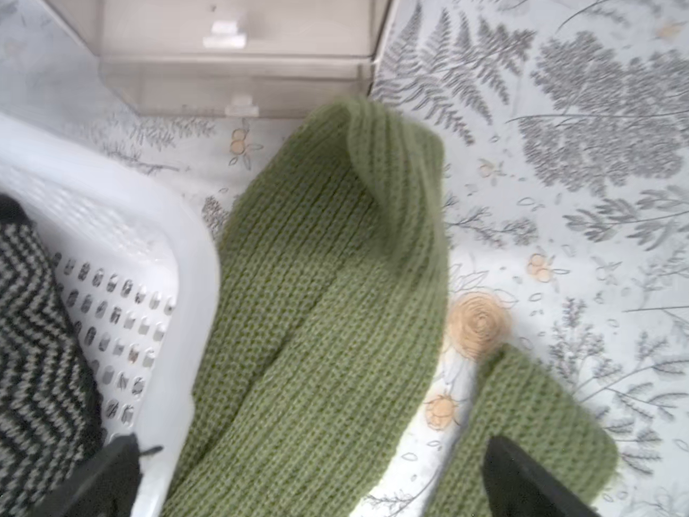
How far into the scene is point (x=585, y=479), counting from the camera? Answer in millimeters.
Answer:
approx. 211 mm
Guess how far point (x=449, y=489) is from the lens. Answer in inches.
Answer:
approx. 8.6 in
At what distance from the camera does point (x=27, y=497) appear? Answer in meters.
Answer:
approx. 0.149 m
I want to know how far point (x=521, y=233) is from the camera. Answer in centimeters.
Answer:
approx. 24.3 cm
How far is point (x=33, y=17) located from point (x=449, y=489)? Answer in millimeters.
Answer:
approx. 396 mm
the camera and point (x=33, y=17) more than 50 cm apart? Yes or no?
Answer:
no
